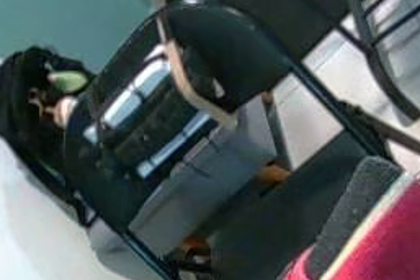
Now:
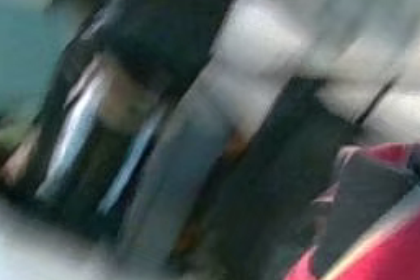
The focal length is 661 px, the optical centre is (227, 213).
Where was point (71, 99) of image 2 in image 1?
[146, 59]
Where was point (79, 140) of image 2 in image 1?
[138, 100]
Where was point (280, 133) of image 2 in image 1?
[331, 168]
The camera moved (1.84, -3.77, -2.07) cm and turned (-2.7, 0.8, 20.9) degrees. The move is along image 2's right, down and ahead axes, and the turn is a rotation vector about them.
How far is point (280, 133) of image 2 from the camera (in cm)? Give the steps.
Match in image 1: (331, 168)
Lens distortion: small
Corrected for the turn = (331, 168) rotated by (2.7, -0.8, -20.9) degrees = (294, 105)
Disparity in y = 105 - 133 = -28 px
Pixels from centre = 105 - 213 = -108 px
Depth = (focal length × move down - pixels from centre × move ahead) / disparity = (661 × (-3.77) - (-108) × (-2.07)) / (-28) = (-2491.97 - 223.56) / (-28) = -2715.53 / (-28) = 97.0 cm
